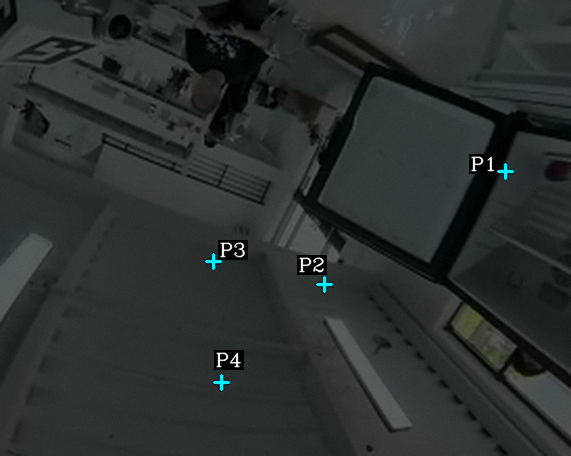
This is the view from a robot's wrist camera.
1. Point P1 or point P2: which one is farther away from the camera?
Point P2
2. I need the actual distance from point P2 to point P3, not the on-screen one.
5.3 feet
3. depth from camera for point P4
7.8 feet
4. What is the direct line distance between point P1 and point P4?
7.8 feet
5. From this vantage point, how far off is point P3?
12.8 feet
